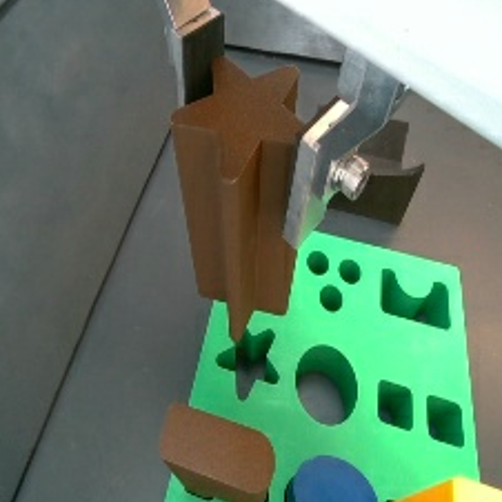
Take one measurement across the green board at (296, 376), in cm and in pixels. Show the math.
Real size: about 23.8 cm
Edge pixels: (194, 387), (466, 360)
Size in the image = sqrt((466 - 194)^2 + (387 - 360)^2) = 273 px
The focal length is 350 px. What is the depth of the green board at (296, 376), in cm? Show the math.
Depth = focal length * real size / size in the image = 350 * 23.8 / 273 = 30.5 cm
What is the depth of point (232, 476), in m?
0.18
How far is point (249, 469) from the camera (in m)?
0.18
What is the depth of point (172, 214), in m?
0.45
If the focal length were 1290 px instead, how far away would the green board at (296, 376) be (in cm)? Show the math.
Depth = focal length * real size / size in the image = 1290 * 23.8 / 273 = 112.5 cm
